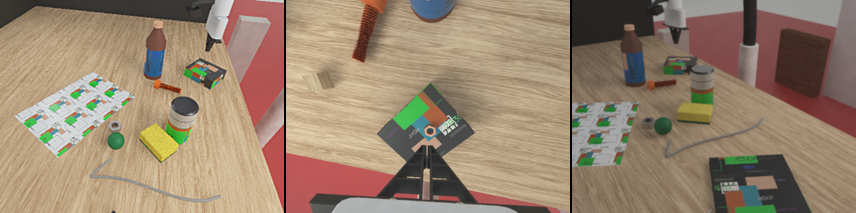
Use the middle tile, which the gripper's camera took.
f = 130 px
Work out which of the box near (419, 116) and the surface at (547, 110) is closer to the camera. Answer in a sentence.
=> In the comparison between the box near (419, 116) and the surface at (547, 110), the closer to the camera is the box near (419, 116).
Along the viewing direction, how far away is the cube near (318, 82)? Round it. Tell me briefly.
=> The cube near (318, 82) sits 19 cm from the camera.
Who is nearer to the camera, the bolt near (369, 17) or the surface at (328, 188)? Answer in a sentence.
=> Between the bolt near (369, 17) and the surface at (328, 188), the one closer to the camera is the bolt near (369, 17).
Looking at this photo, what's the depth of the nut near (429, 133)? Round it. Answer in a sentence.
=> The camera is separated from the nut near (429, 133) by 19 cm.
